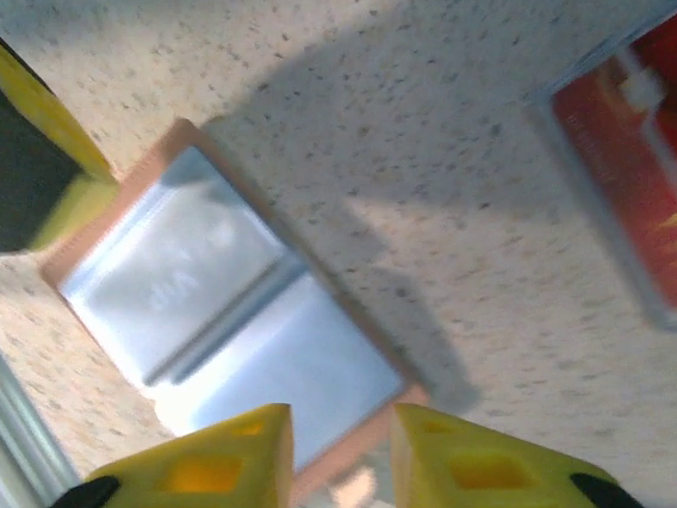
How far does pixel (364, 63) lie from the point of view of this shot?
7.4 in

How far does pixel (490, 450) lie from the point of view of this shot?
2.8 in

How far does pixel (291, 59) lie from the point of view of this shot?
7.6 in

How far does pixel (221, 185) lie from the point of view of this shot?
7.6 in

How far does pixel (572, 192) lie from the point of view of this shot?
7.1 in

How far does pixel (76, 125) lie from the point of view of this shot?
7.2 in

